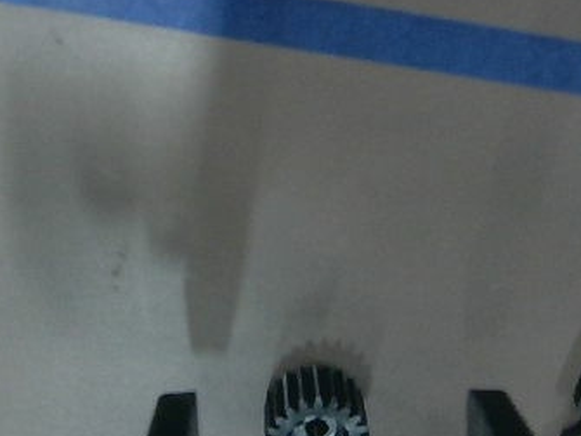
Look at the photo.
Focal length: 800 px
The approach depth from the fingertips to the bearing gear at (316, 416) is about 6 millimeters.
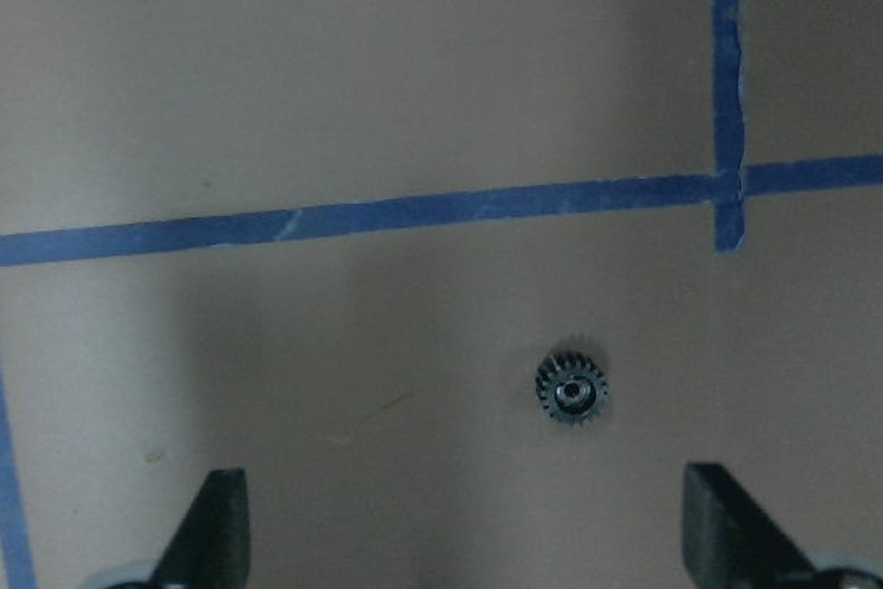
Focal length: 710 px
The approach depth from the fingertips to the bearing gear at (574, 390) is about 72 millimeters.
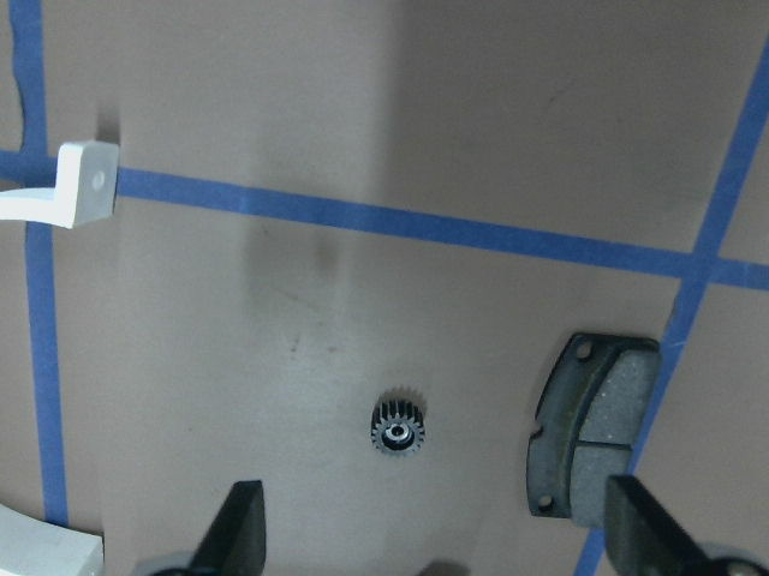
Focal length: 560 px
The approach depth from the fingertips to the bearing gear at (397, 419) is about 60 millimeters.
